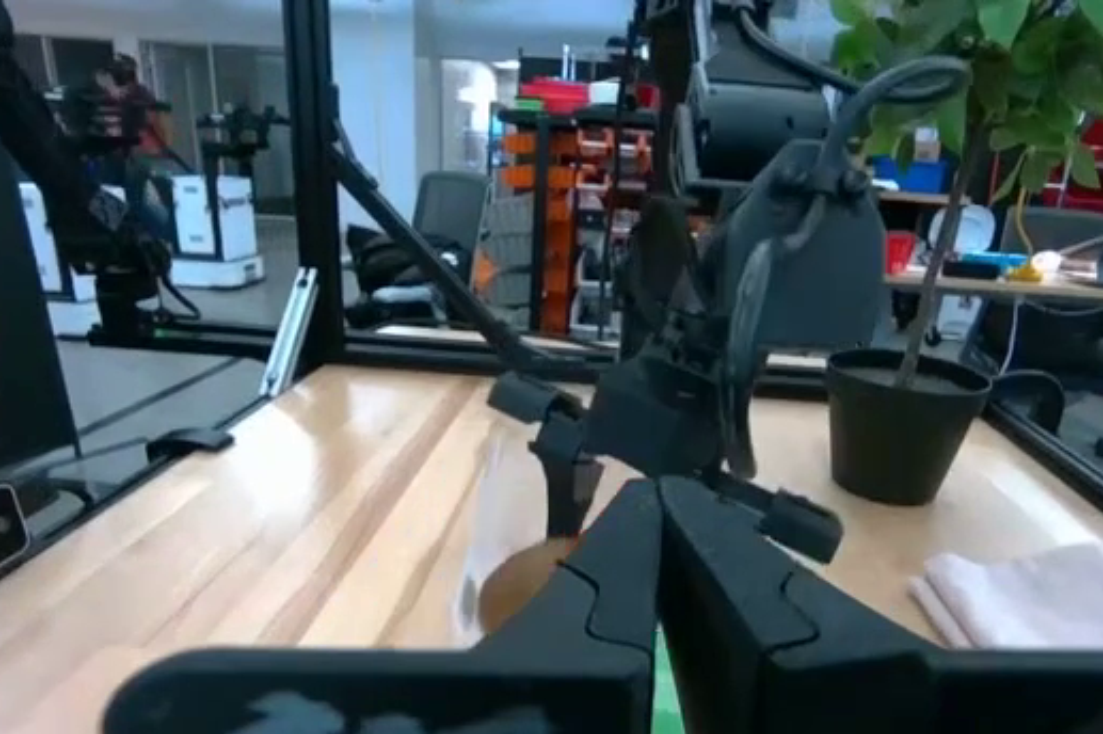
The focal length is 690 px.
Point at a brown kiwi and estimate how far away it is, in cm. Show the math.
Location: (508, 585)
Opposite edges: (481, 617), (559, 538)
Size in pixels = sqrt((559 - 481)**2 + (617 - 538)**2) = 111 px
Real size ~ 5.6 cm
Depth = focal length * real size / size in pixels = 690 * 5.6 / 111 = 34.8 cm
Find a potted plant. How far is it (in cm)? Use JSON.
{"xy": [1067, 56], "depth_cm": 36.6}
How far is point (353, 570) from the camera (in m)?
0.41
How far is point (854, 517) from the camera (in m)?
0.50
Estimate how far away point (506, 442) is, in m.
0.60
